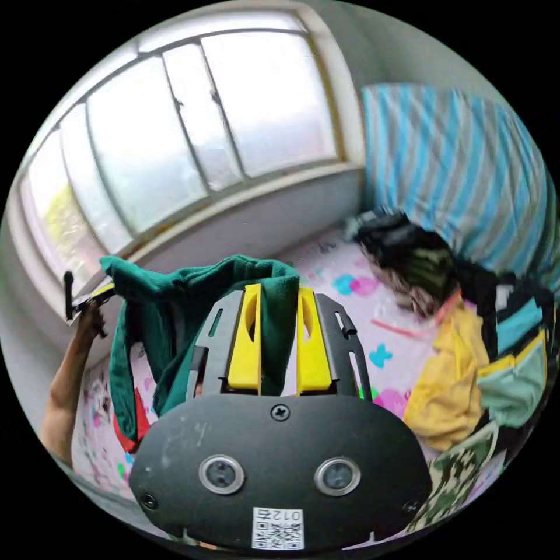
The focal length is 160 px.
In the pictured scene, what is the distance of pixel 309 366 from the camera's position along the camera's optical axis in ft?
0.21

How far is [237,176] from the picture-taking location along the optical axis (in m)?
0.88

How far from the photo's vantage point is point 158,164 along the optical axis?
614 mm

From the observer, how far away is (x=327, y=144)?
37.27 inches

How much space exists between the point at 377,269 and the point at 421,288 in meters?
0.24

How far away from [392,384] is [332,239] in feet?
3.13

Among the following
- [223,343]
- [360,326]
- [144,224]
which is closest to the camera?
[223,343]

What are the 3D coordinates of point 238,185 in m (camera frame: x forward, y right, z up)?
(0.893, -0.247, 0.622)

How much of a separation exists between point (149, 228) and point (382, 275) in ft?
4.37

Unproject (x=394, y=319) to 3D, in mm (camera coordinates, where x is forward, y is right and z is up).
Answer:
(584, 489, -144)

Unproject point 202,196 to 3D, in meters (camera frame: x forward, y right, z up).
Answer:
(0.863, -0.464, 0.549)

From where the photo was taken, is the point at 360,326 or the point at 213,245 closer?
the point at 360,326

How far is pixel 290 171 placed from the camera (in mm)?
963

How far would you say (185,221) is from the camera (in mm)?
810

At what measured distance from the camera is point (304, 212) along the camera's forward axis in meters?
1.00

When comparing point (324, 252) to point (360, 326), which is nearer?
point (360, 326)

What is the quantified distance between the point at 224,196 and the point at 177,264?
497 mm

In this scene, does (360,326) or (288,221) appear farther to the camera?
(288,221)

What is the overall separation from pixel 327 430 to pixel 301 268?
94.4cm

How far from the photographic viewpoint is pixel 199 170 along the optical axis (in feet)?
2.46

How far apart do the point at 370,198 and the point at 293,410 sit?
1385mm

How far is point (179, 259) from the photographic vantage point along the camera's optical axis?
84.2 centimetres

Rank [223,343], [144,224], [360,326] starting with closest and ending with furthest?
[223,343], [360,326], [144,224]
